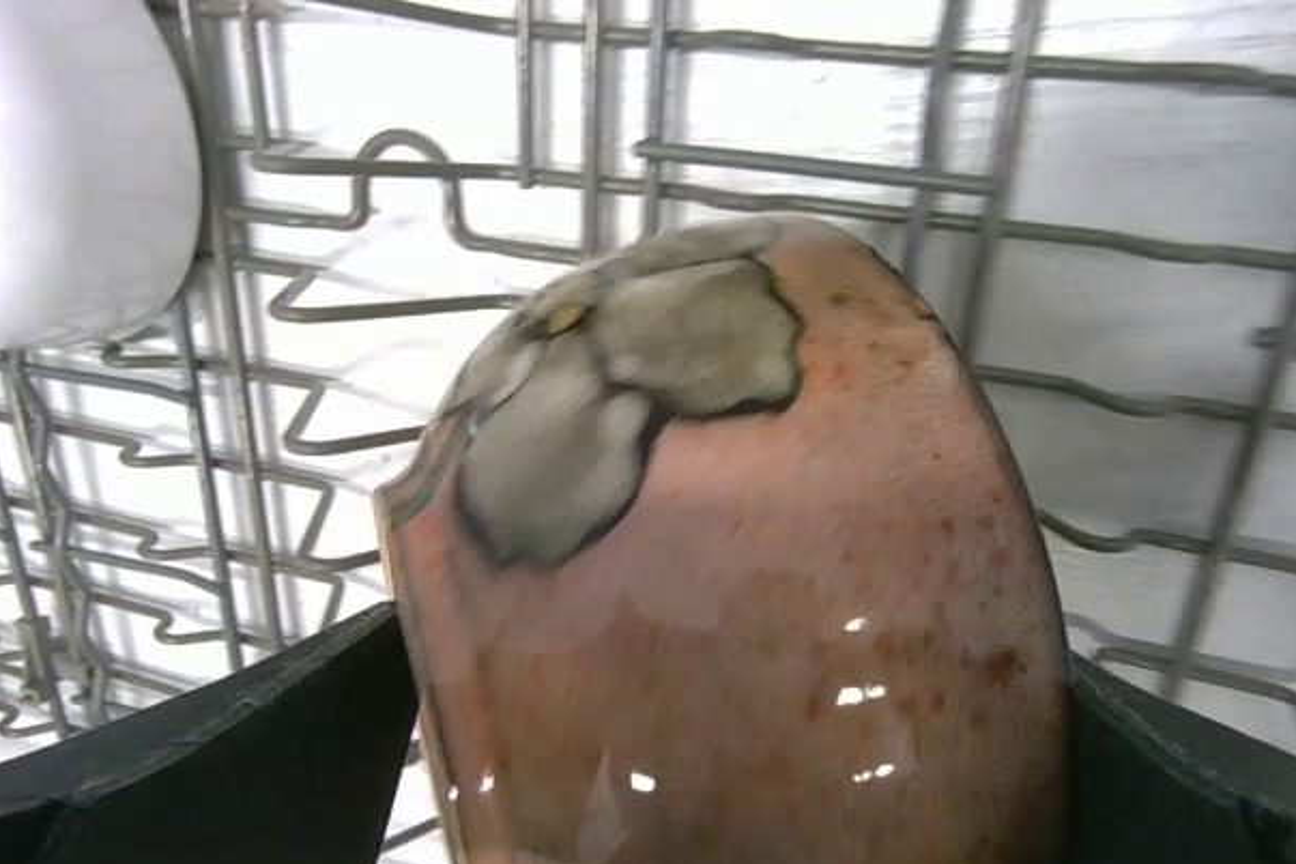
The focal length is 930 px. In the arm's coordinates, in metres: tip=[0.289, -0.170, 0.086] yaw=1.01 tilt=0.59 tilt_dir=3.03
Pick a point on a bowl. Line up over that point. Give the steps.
Bowl: at (749, 645)
Spot straight below the gripper: (697, 633)
Offset right in the image ≈ 0.021 m
Offset up in the image ≈ 0.024 m
Image right, in the arm's axes = (cos(yaw), sin(yaw)) = (cos(1.01), sin(1.01)) = (0.532, 0.847)
Image up, in the arm's axes = (-sin(yaw), cos(yaw)) = (-0.847, 0.532)
Move = offset right × image right + offset up × image up = 0.021 × (0.532, 0.847) + 0.024 × (-0.847, 0.532) = (-0.009, 0.031) m
New position = tip + move = (0.289, -0.170) + (-0.009, 0.031) = (0.280, -0.139) m
Distance to move = √((-0.009)² + 0.031²) = 0.032 m
Lined up already (within 0.02 m)? 0.032 ≥ 0.02, so no
